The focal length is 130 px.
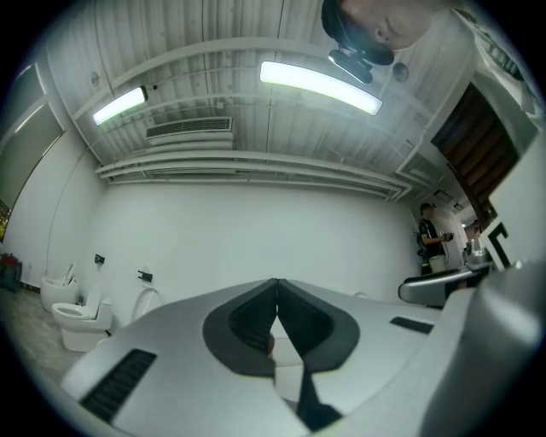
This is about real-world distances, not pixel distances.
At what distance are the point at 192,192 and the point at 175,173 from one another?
1.871 feet

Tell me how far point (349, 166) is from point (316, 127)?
678 millimetres

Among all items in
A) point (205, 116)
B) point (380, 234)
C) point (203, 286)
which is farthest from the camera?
point (380, 234)

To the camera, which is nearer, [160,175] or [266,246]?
[266,246]

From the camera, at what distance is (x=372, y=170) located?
1948mm

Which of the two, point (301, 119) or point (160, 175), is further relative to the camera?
point (160, 175)

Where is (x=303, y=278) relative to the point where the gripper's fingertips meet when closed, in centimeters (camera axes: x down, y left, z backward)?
(59.7, -29.8, -117.3)

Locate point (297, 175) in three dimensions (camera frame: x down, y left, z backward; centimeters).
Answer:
(-63.6, -33.9, -185.8)

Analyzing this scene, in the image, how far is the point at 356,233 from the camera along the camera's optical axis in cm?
161.0

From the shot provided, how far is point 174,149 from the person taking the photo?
138.1 centimetres

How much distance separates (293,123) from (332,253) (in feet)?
5.58

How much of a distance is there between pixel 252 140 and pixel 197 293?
2003 millimetres

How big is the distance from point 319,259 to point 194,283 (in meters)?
1.39

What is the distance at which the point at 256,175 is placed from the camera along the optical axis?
73.01 inches

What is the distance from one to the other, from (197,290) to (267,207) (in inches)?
49.18

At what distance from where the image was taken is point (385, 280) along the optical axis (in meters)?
1.32

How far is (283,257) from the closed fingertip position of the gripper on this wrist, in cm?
132.3

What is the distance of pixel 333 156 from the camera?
1.83m

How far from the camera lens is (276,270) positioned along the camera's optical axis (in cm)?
129.9

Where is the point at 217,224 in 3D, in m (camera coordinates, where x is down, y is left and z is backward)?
(0.085, 0.681, -1.474)

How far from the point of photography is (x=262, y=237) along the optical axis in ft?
4.78

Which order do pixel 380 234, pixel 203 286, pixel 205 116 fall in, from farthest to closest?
pixel 380 234
pixel 205 116
pixel 203 286

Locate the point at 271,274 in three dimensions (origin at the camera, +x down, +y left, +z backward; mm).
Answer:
(591, 30, -1278)

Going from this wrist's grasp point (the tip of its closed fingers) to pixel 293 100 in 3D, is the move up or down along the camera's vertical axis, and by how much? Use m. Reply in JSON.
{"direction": "up", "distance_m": 1.331}

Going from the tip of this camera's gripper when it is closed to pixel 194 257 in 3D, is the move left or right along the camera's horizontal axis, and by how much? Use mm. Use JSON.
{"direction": "left", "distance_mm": 900}

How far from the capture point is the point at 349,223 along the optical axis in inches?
65.95
